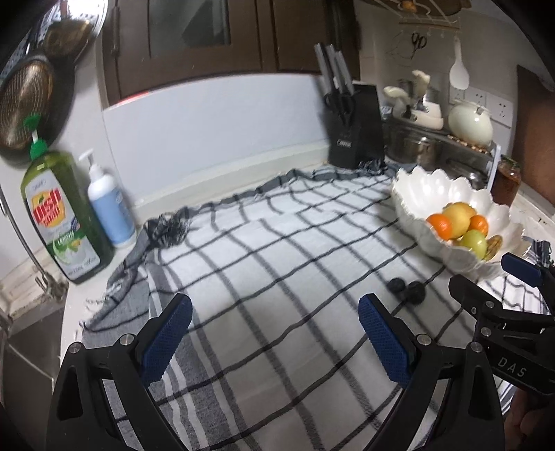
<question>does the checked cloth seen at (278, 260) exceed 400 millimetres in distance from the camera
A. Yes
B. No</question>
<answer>B.</answer>
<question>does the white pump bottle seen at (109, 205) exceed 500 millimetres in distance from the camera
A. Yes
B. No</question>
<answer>B.</answer>
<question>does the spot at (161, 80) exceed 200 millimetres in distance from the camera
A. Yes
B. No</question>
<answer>A.</answer>
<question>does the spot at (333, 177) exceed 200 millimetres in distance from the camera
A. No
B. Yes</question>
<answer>B.</answer>
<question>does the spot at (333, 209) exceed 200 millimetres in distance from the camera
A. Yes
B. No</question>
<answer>A.</answer>
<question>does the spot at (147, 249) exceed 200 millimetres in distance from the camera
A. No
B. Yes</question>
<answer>B.</answer>
